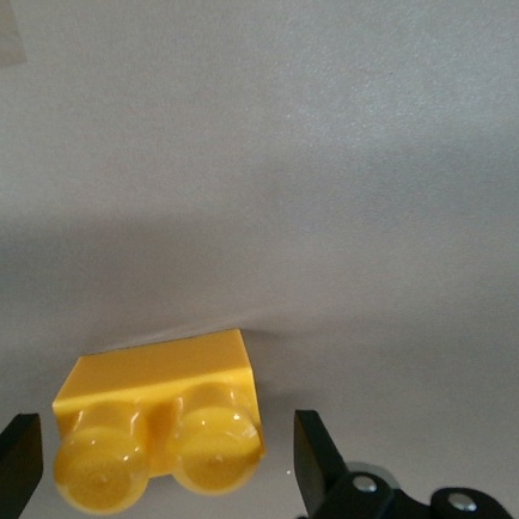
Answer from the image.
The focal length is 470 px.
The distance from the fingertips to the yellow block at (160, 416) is 0.026 meters.
